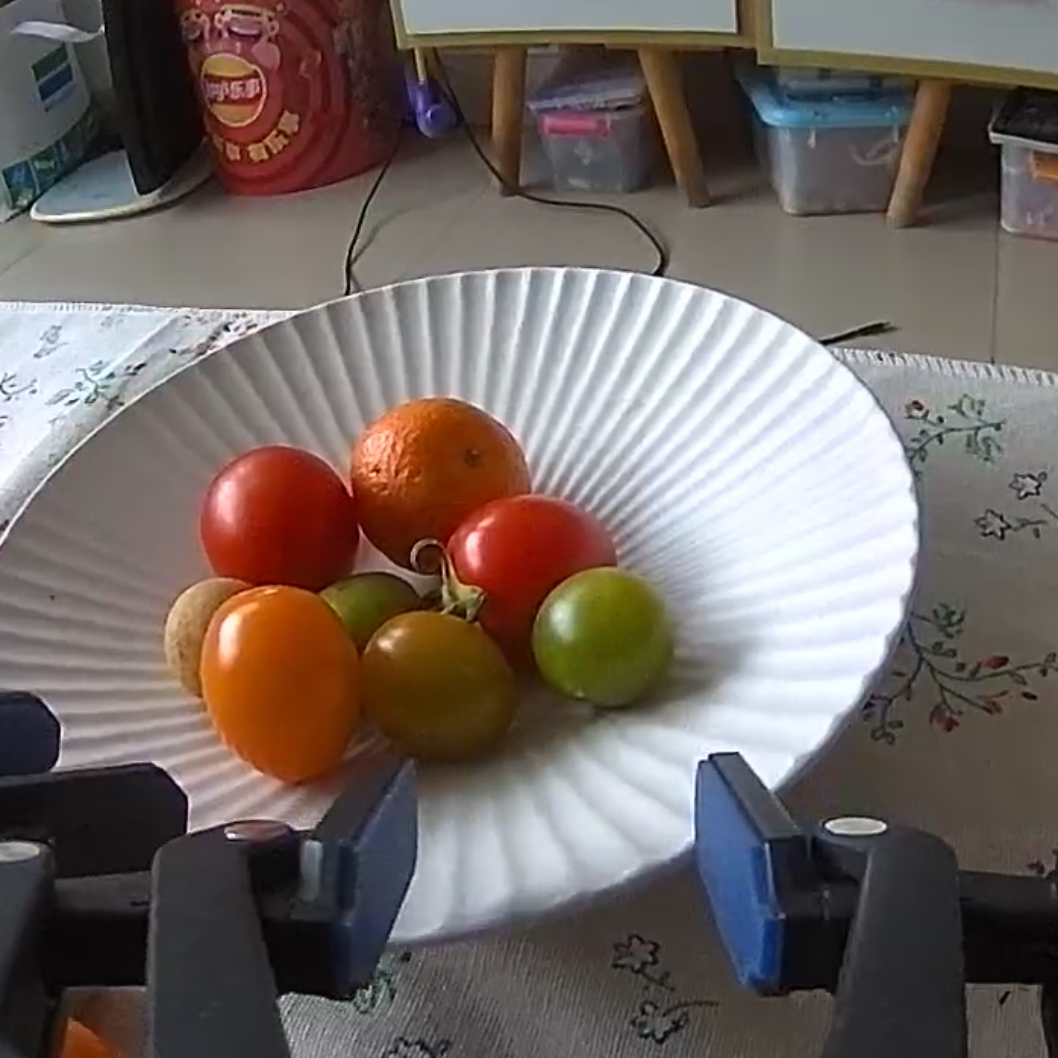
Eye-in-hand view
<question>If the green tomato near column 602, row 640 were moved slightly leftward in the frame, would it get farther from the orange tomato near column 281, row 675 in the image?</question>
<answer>no</answer>
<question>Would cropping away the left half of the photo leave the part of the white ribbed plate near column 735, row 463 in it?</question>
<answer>yes</answer>
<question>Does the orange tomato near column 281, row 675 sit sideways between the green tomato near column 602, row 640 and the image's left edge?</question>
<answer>yes</answer>
